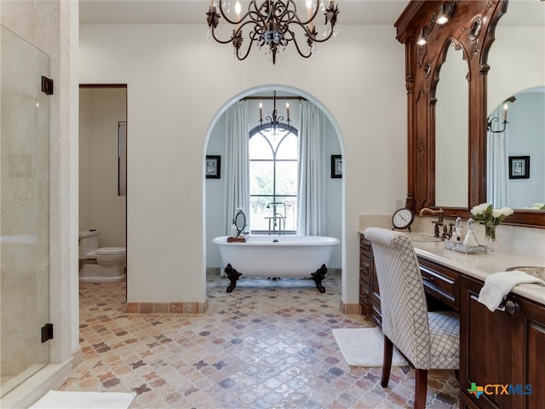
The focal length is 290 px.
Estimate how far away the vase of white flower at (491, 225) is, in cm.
180.8
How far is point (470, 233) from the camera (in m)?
1.843
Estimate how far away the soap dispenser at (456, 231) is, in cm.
204.3
